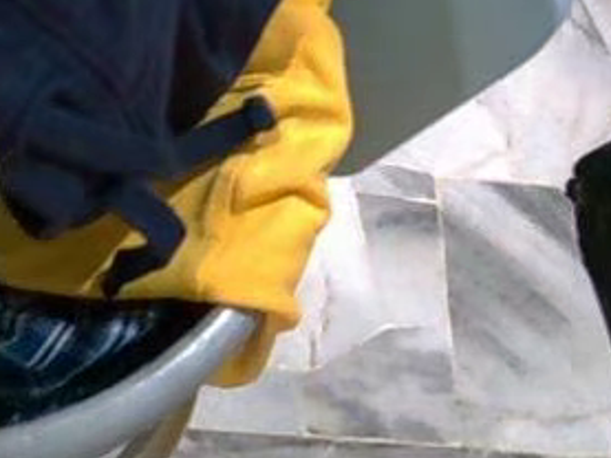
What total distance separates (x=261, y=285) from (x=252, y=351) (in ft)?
0.089

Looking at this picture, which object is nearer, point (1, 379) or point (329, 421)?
point (1, 379)

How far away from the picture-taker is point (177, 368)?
29.2 centimetres

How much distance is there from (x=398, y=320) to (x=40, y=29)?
0.887m

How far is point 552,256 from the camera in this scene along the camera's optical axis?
123.5cm

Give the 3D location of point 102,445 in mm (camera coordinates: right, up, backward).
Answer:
(-62, -66, -273)

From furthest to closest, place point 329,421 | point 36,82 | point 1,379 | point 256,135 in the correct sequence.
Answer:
point 329,421 > point 256,135 > point 1,379 > point 36,82

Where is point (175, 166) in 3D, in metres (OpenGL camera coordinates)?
(-0.048, 0.023, -0.319)

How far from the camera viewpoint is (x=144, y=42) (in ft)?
0.864

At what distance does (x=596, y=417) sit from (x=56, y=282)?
97.0 centimetres

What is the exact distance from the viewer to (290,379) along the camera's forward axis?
0.982m

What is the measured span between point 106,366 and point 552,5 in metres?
0.251

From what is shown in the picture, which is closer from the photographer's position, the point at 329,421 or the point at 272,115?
the point at 272,115

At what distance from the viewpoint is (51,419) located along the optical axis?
26.8cm

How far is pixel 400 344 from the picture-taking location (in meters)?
1.066

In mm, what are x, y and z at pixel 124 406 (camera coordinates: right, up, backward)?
(-57, -55, -278)

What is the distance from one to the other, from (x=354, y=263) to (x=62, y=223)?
2.768 ft

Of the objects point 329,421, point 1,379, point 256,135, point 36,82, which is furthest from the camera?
point 329,421

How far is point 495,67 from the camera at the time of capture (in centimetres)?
42.7

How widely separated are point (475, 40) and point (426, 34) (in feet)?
0.080

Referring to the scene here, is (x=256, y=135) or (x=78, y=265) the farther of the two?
(x=256, y=135)

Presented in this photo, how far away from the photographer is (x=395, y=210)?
1.157m

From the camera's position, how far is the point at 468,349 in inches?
43.52
